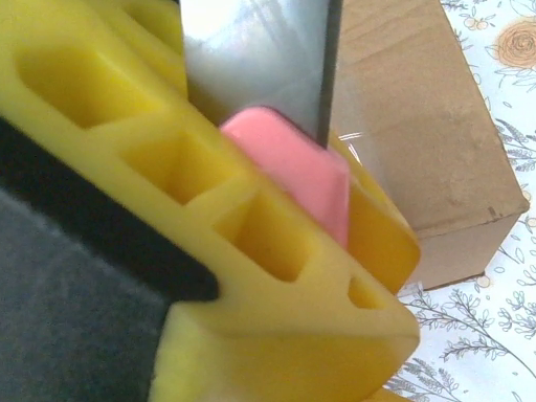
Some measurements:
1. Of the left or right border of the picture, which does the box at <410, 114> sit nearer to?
right
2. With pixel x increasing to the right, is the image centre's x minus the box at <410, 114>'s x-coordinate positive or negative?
negative
